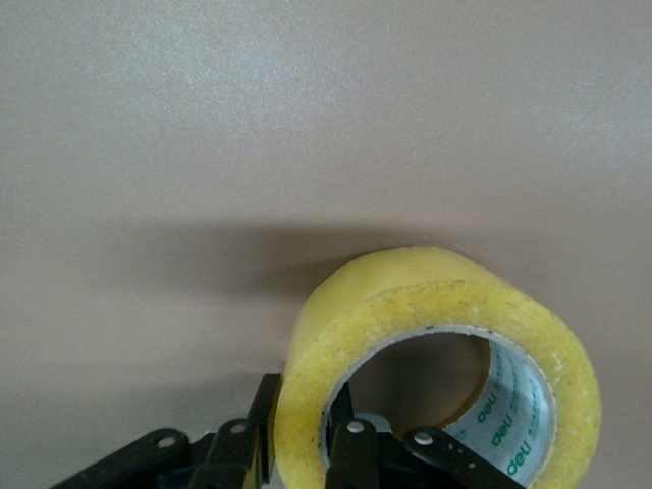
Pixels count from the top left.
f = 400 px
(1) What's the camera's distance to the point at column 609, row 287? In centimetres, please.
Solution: 18.6 centimetres
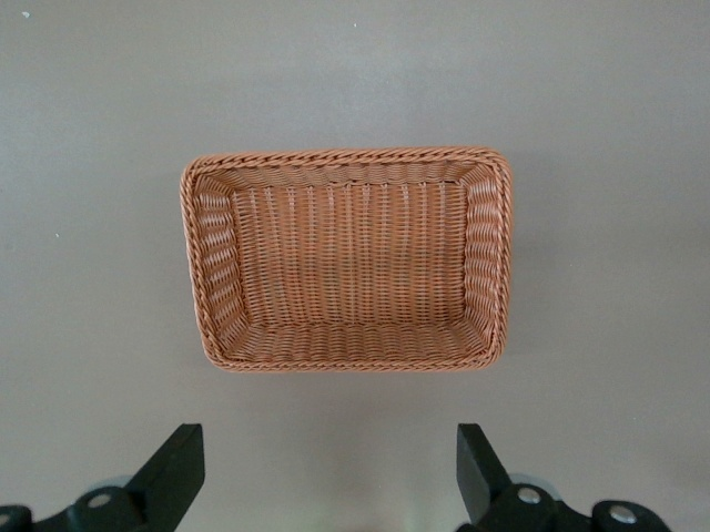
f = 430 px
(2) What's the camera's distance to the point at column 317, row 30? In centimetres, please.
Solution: 46.5 centimetres
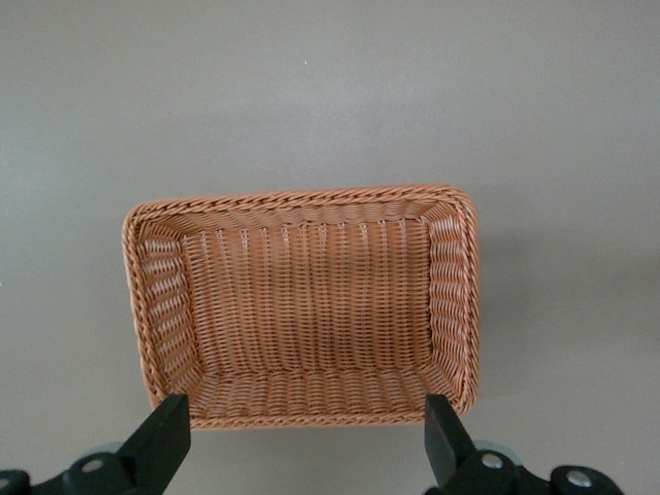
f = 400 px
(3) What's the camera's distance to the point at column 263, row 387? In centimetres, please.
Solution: 45.2 centimetres
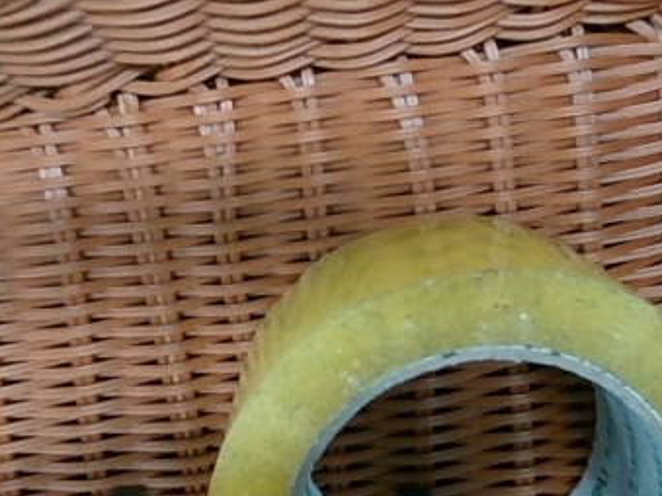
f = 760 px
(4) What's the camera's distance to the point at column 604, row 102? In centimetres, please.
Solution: 18.4 centimetres
